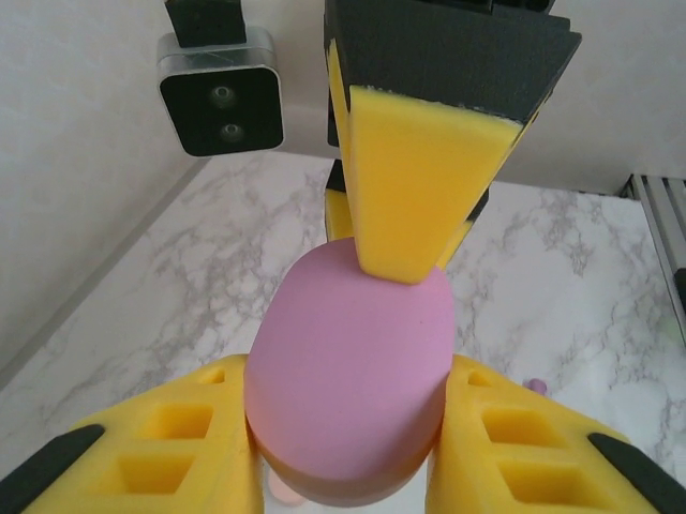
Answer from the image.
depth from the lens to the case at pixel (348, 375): ~76 millimeters
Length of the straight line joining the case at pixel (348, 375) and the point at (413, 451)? ~17 millimeters
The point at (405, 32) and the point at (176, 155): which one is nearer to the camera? The point at (405, 32)
